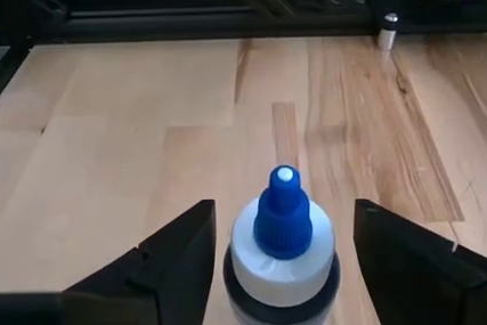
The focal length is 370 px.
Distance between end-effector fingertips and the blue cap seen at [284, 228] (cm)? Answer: Around 2.5cm
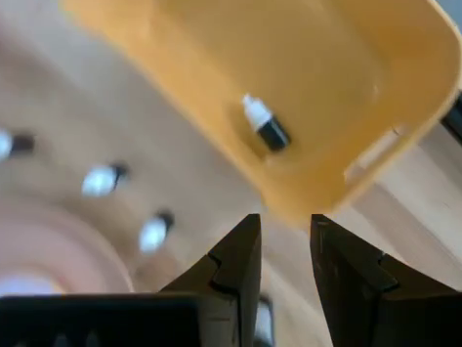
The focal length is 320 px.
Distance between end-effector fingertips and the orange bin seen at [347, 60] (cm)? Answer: Around 17.8cm
